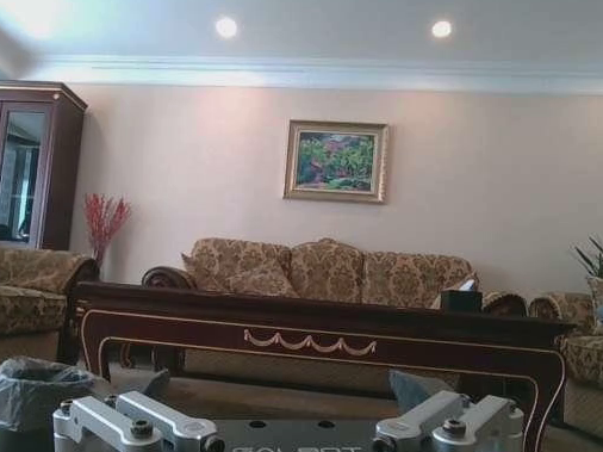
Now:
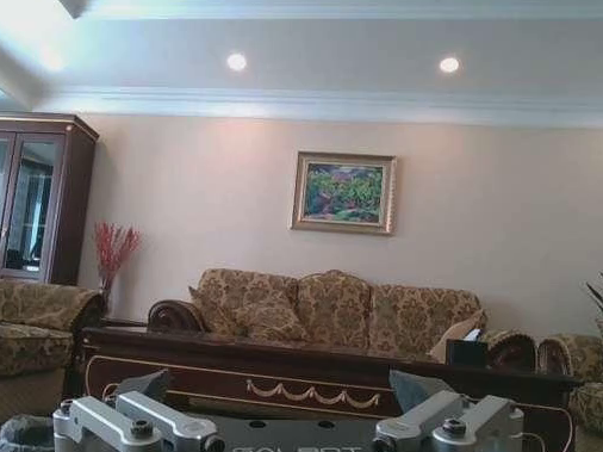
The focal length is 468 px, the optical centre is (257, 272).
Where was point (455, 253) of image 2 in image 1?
[447, 220]
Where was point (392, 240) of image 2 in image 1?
[384, 208]
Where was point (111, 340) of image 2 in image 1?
[106, 293]
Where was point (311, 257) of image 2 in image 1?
[304, 226]
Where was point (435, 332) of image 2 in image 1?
[428, 297]
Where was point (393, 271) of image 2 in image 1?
[386, 239]
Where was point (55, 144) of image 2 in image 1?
[42, 114]
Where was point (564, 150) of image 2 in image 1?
[555, 117]
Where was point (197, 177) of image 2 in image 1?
[188, 147]
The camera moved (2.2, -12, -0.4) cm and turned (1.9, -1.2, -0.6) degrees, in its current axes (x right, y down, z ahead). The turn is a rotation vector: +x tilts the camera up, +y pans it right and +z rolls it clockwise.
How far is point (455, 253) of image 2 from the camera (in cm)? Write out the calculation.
In image 1: (447, 220)
Lens distortion: small
Without the rotation = (447, 220) rotated by (-1.9, 1.2, 0.6) degrees = (458, 237)
Disparity in y = 237 - 253 = -16 px
Pixels from centre = 237 - 272 = -35 px
Depth = (focal length * move down - pixels from centre * move ahead) / disparity = (468 * (-12) - (-35) * (-0.4)) / (-16) = (-5616 - 14) / (-16) = -5630 / (-16) = 351.9 cm
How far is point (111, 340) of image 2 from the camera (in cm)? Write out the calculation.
In image 1: (106, 293)
Lens distortion: small
Without the rotation = (106, 293) rotated by (-1.9, 1.2, 0.6) degrees = (116, 307)
Disparity in y = 307 - 340 = -33 px
Pixels from centre = 307 - 272 = 35 px
Depth = (focal length * move down - pixels from centre * move ahead) / disparity = (468 * (-12) - 35 * (-0.4)) / (-33) = (-5616 - (-14)) / (-33) = -5602 / (-33) = 169.8 cm
